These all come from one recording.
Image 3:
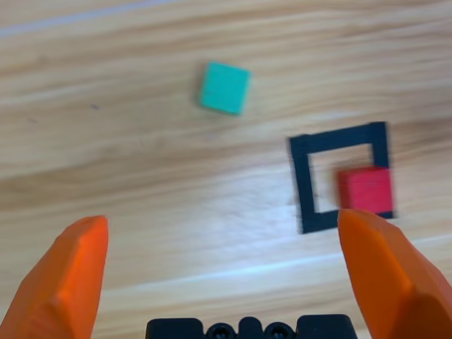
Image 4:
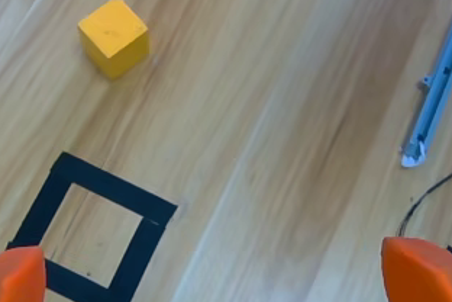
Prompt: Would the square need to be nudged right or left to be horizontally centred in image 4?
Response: Right.

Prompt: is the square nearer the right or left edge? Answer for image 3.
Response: Right.

